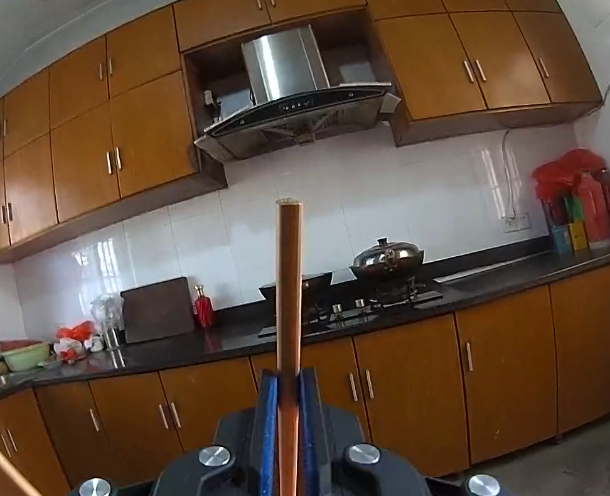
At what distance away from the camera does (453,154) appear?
1.849 meters

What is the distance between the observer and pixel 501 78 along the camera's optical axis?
1475 mm

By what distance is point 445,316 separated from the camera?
4.201 ft

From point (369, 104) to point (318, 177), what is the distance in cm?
48.4

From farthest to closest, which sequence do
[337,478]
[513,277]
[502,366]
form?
[513,277] → [502,366] → [337,478]

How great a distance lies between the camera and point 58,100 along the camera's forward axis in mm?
1661

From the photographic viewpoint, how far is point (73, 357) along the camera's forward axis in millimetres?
1774

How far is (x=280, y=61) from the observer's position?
1.617 m

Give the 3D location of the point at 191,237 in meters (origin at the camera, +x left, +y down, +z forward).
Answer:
(0.589, -0.059, 1.954)

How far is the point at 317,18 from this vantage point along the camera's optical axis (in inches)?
62.26

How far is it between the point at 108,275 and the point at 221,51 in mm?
1358

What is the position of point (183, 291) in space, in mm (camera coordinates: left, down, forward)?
(616, 216, 1895)

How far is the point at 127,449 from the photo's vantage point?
1.376m

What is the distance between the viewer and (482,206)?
182.7 centimetres

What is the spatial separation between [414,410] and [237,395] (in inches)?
25.80

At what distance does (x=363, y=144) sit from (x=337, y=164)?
0.547 feet

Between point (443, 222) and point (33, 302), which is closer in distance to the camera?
point (443, 222)

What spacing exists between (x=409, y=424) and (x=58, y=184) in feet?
6.329

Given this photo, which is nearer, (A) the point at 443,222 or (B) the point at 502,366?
(B) the point at 502,366

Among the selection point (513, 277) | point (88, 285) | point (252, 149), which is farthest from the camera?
point (88, 285)

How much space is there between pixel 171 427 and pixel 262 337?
53.4cm

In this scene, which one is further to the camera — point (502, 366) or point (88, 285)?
point (88, 285)

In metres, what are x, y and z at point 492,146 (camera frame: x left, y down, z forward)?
(-0.990, -0.550, 1.831)
